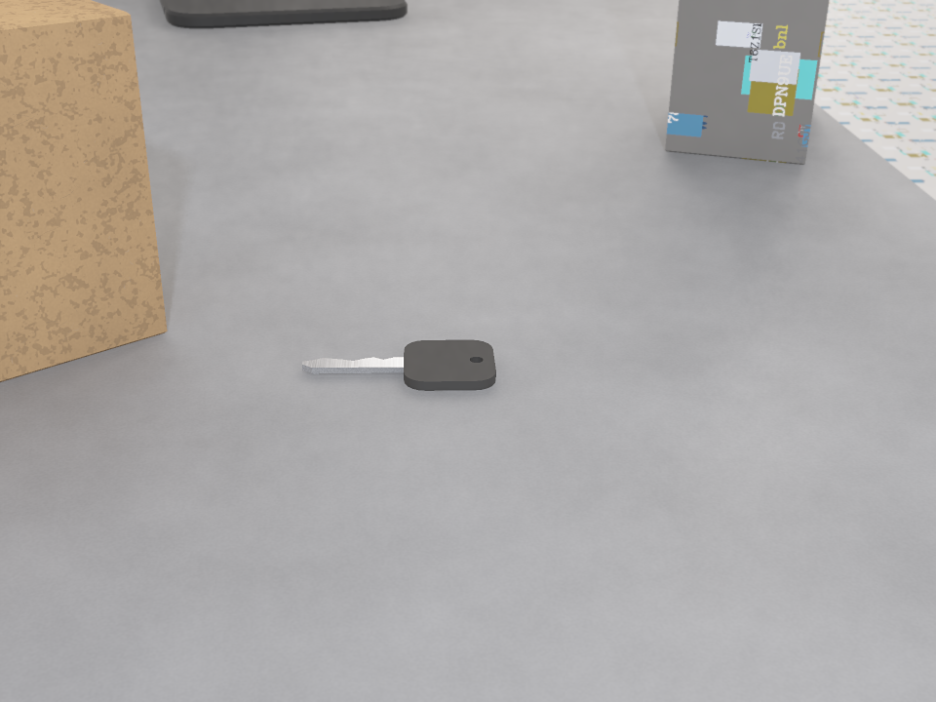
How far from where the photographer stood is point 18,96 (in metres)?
0.300

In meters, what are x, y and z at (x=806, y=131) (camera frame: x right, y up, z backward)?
(0.151, 0.098, -0.512)

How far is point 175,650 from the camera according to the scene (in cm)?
22.7

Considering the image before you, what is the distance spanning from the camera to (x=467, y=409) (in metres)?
0.316

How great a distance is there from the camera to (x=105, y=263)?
333mm

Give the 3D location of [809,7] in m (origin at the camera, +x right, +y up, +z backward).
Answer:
(0.146, 0.147, -0.490)

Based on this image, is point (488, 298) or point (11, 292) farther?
point (488, 298)

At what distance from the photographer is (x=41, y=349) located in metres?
0.330

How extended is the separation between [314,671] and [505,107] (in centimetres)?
42.8

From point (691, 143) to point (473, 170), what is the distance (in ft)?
0.343

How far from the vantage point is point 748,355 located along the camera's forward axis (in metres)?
0.347

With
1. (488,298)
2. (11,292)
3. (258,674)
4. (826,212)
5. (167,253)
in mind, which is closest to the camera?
(258,674)

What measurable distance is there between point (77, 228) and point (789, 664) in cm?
22.1

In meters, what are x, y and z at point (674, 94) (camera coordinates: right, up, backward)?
(0.094, 0.117, -0.522)

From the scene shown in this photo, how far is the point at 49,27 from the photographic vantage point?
0.982 feet

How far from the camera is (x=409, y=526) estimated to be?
26.6 cm

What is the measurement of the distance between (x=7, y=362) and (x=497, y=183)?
0.759ft

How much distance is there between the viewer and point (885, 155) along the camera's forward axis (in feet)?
8.750

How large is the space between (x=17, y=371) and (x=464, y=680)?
0.576 ft

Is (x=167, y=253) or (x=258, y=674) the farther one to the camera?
(x=167, y=253)

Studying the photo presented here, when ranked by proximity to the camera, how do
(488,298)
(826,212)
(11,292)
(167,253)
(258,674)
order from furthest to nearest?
(826,212) > (167,253) > (488,298) > (11,292) > (258,674)

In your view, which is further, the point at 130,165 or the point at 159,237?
the point at 159,237
